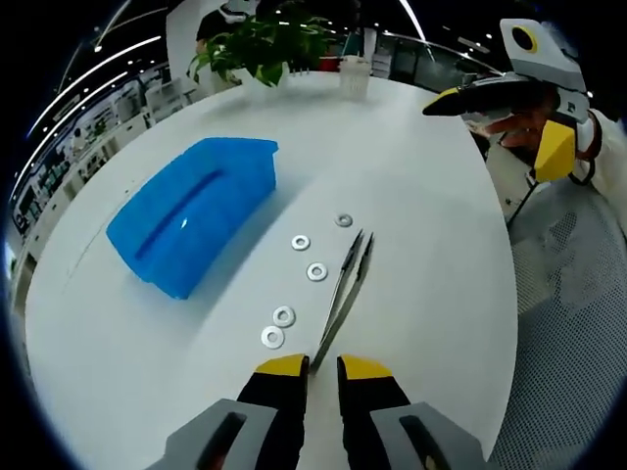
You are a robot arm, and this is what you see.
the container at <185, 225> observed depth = 11.6 cm.
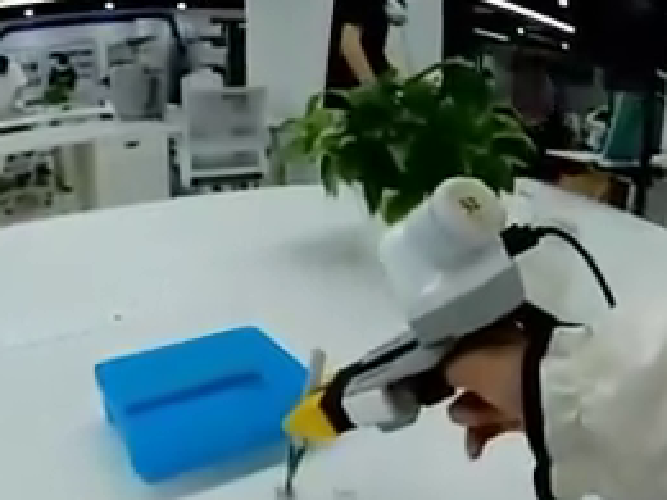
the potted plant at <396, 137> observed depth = 73.0 cm.
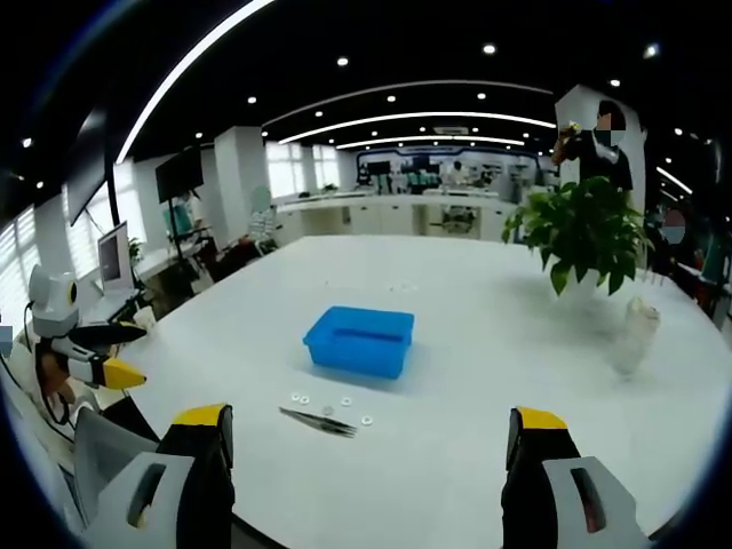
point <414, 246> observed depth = 97.2 cm.
